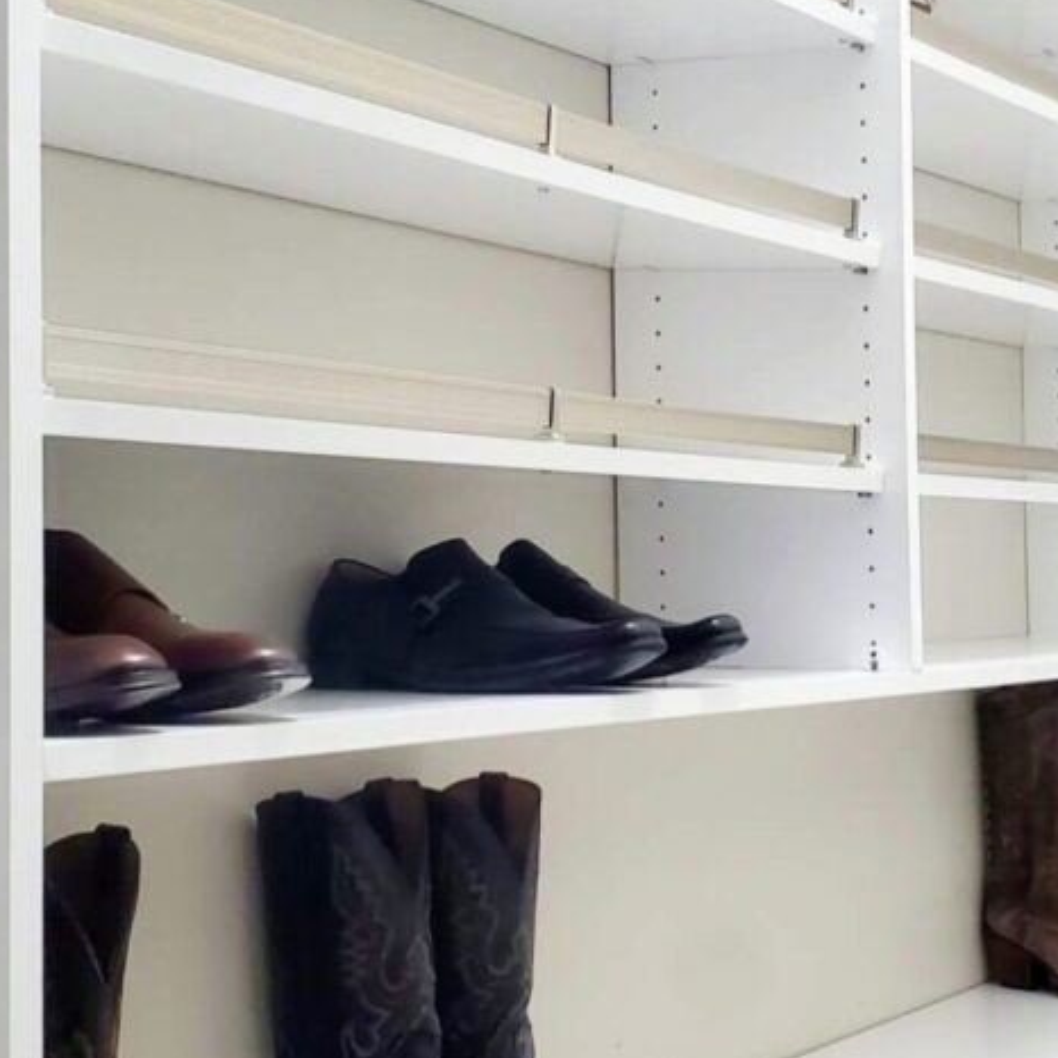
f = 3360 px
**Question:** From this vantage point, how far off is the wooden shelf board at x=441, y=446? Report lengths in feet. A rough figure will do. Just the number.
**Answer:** 7

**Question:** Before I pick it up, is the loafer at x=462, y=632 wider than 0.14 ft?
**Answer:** yes

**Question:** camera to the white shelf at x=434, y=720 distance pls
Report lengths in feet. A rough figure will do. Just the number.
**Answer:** 7

